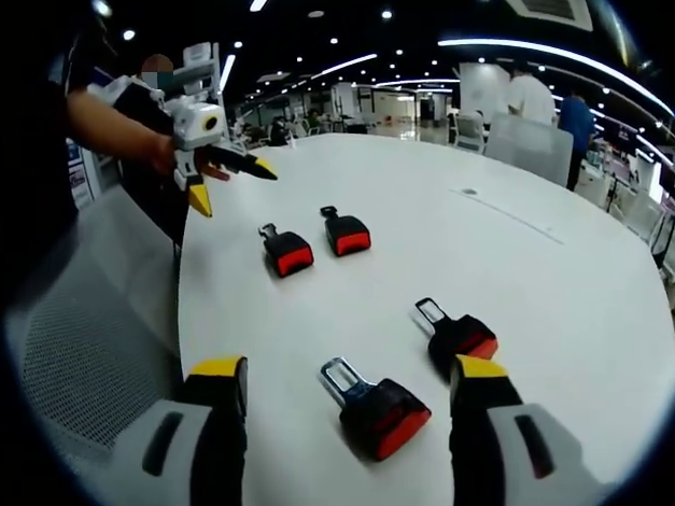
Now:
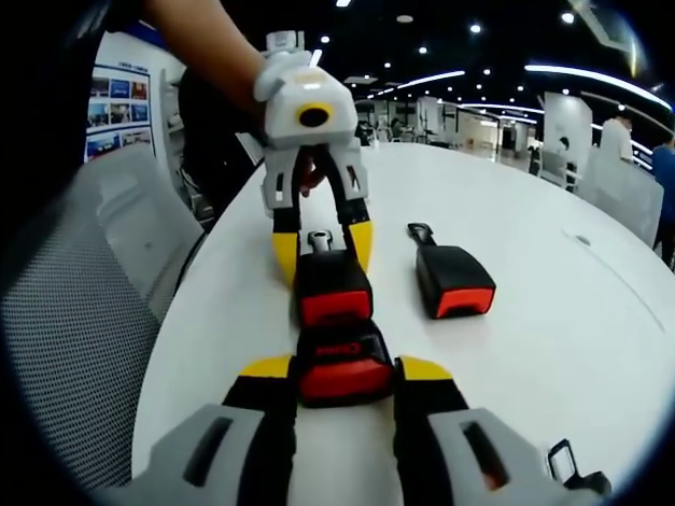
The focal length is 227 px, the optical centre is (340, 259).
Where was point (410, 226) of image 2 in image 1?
[322, 209]
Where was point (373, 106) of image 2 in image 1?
[287, 99]
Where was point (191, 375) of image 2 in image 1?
[211, 321]
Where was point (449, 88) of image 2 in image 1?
[362, 72]
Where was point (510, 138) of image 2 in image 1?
[428, 109]
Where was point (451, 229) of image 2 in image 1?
[352, 205]
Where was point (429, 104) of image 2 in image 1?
[343, 90]
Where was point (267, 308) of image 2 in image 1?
[244, 274]
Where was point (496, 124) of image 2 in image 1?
[413, 98]
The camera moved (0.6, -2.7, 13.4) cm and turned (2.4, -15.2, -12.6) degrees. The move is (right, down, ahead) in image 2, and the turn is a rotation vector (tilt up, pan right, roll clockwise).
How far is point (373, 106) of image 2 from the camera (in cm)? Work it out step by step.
In image 1: (287, 99)
Lens distortion: too large to triangulate
Depth by eye ≈ 534.4 cm
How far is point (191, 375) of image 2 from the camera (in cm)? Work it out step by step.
In image 1: (211, 321)
Lens distortion: too large to triangulate
Depth by eye ≈ 11.6 cm
